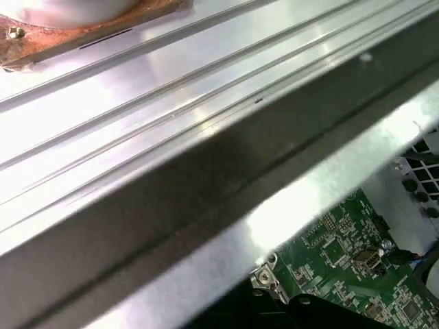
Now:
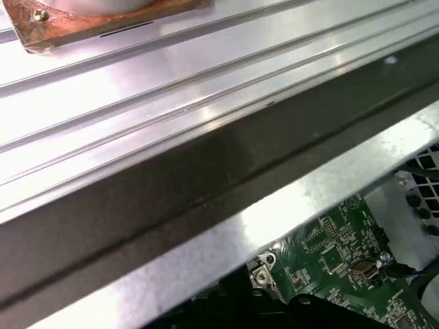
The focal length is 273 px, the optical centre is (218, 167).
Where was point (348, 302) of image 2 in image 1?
[353, 293]
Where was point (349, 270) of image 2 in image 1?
[352, 261]
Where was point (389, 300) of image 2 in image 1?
[395, 287]
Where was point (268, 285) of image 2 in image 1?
[272, 285]
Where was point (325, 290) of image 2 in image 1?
[330, 284]
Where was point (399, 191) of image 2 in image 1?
[395, 177]
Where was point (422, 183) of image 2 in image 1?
[417, 167]
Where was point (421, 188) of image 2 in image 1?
[417, 172]
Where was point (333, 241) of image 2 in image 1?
[333, 234]
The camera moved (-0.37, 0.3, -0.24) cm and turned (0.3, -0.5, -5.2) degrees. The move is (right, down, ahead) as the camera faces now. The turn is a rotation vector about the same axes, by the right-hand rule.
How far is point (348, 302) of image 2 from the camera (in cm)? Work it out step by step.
In image 1: (353, 293)
Lens distortion: small
Corrected for the turn = (353, 293) rotated by (-0.3, 0.5, 5.2) degrees = (344, 307)
Parallax in y = 307 - 302 = 5 px, too small to triangulate
Depth: about 20.1 cm
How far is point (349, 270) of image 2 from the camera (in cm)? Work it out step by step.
In image 1: (352, 261)
Lens distortion: small
Corrected for the turn = (352, 261) rotated by (-0.3, 0.5, 5.2) degrees = (346, 275)
Parallax in y = 275 - 270 = 5 px, too small to triangulate
Depth: about 20.6 cm
